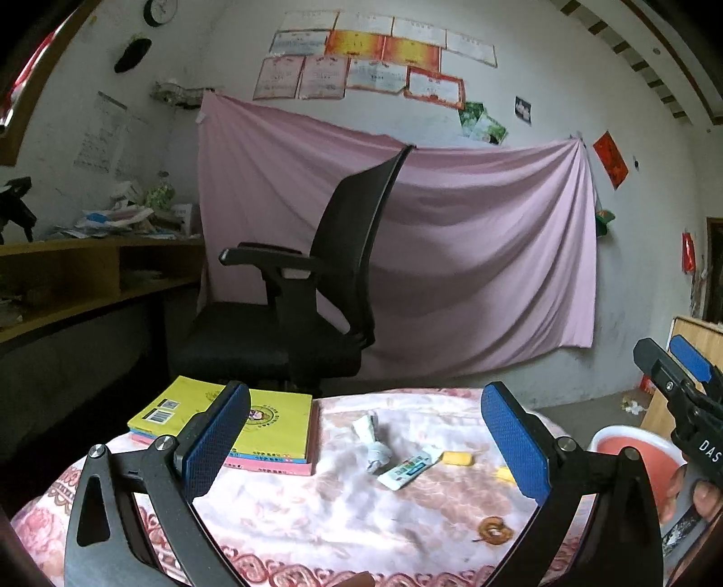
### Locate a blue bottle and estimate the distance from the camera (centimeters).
I don't see any blue bottle in this image.

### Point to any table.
[316, 510]

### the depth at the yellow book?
27.5 cm

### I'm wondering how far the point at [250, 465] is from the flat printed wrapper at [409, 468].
15.2 cm

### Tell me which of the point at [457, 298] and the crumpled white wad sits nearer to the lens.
The crumpled white wad

